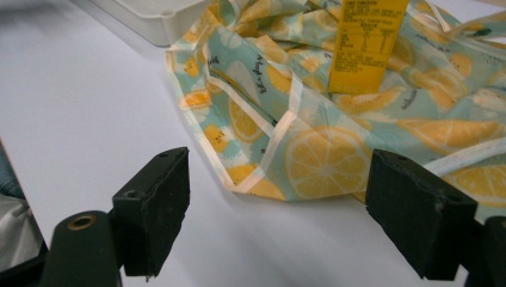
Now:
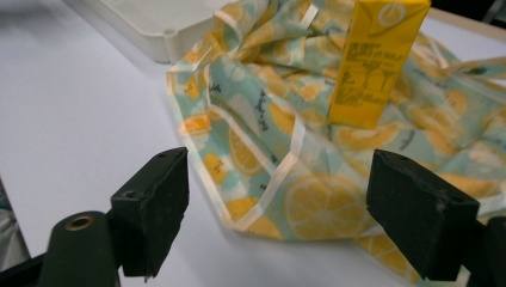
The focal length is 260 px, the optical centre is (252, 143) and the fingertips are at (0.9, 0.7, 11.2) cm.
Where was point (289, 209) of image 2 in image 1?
[290, 167]
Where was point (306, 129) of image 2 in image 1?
[303, 86]
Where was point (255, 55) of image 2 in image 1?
[254, 31]
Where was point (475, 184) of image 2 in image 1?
[479, 126]
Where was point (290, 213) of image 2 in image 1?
[291, 171]
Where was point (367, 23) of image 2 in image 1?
out of view
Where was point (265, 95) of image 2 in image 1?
[262, 58]
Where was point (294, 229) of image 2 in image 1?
[296, 187]
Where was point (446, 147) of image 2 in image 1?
[451, 103]
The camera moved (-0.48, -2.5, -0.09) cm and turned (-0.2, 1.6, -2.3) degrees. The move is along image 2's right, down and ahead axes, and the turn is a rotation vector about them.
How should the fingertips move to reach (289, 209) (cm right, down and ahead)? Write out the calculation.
Same point in image 1: (290, 167)
Lens distortion: small
With the camera's turn undone = (290, 167) rotated by (0.2, -1.6, 2.3) degrees = (282, 167)
Parallax in y = 167 − 209 = -42 px
Pixels from centre = 167 − 143 = 24 px
Depth = (focal length × move down − pixels from centre × move ahead) ÷ parallax = (260 × (-2.5) − 24 × (-0.09)) ÷ (-42) = (-650 − (-2.16)) ÷ (-42) = -647.84 ÷ (-42) = 15.4 cm
Right of the camera = (x − centre x) × depth ÷ focal length = (289 − 252) × 15.4 ÷ 260 = 2.2 cm
Down from the camera = (y − centre y) × depth ÷ focal length = (209 − 143) × 15.4 ÷ 260 = 3.9 cm
From the fingertips = (right, down, depth) − fingertips = (2.2, 3.9, 15.4) − (0.9, 0.7, 11.2) = (1.3, 3.2, 4.2) cm
Between the fingers? no
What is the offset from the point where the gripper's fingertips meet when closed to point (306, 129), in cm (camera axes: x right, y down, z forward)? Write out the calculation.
Same point in image 1: (303, 86)
Lens distortion: small
With the camera's turn undone = (303, 86) rotated by (0.2, -1.6, 2.3) degrees = (298, 87)
Parallax in y = 87 − 129 = -42 px
Pixels from centre = 87 − 143 = -56 px
Depth = (focal length × move down − pixels from centre × move ahead) ÷ parallax = (260 × (-2.5) − (-56) × (-0.09)) ÷ (-42) = (-650 − 5.04) ÷ (-42) = -655.04 ÷ (-42) = 15.6 cm
Right of the camera = (x − centre x) × depth ÷ focal length = (306 − 252) × 15.6 ÷ 260 = 3.2 cm
Down from the camera = (y − centre y) × depth ÷ focal length = (129 − 143) × 15.6 ÷ 260 = -0.8 cm
From the fingertips = (right, down, depth) − fingertips = (3.2, -0.8, 15.6) − (0.9, 0.7, 11.2) = (2.3, -1.5, 4.4) cm
Between the fingers? no
